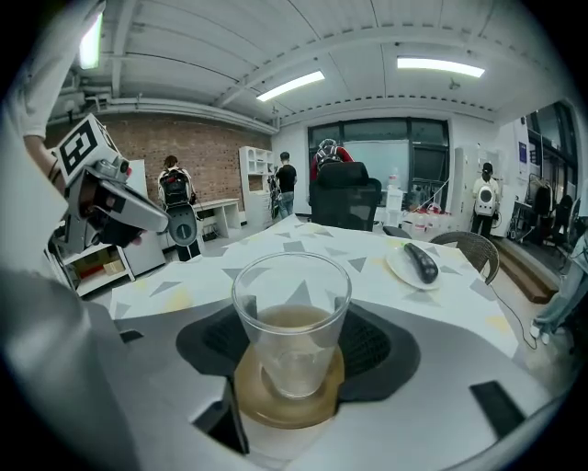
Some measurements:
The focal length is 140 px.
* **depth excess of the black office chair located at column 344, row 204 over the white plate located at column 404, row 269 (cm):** 66
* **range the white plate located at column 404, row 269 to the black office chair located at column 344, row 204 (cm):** 71
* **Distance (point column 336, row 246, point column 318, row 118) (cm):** 390
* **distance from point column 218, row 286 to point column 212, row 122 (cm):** 359
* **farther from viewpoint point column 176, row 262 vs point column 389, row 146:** point column 389, row 146
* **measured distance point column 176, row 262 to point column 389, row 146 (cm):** 387
